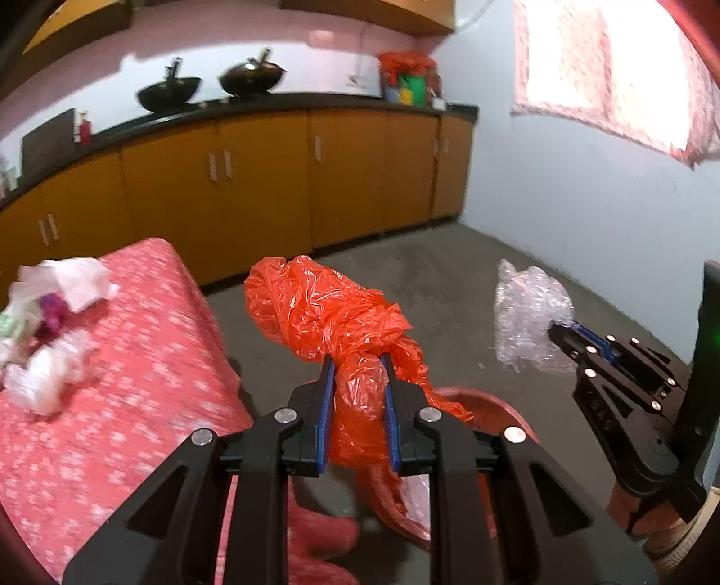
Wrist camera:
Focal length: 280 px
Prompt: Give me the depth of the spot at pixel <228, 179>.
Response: Approximately 0.902 metres

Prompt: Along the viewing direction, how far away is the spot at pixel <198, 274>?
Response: Approximately 1.018 metres

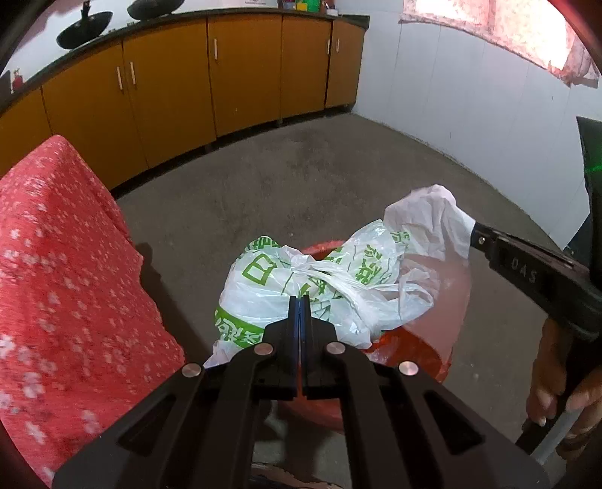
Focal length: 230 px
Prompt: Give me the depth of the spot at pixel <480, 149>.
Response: Approximately 1.053 metres

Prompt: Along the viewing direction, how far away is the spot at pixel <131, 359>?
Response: Approximately 0.150 metres

